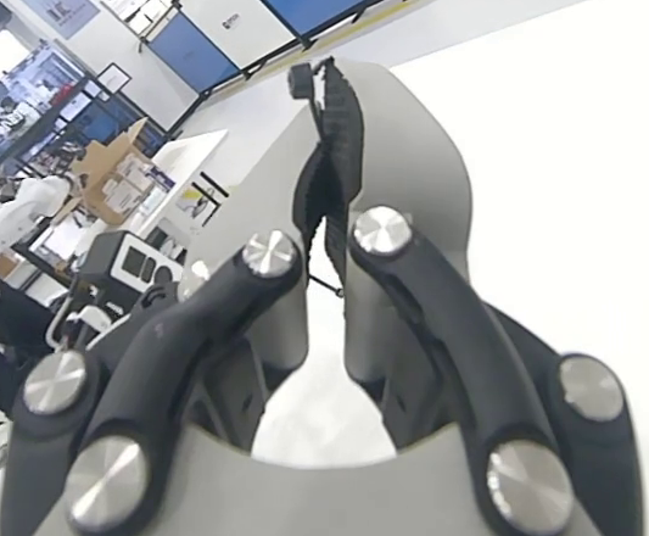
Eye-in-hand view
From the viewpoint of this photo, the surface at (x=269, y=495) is 7.1 cm away.
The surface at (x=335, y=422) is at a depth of 42.4 cm.
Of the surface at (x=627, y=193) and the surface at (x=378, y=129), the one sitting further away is the surface at (x=627, y=193).
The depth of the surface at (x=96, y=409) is 7.7 cm.
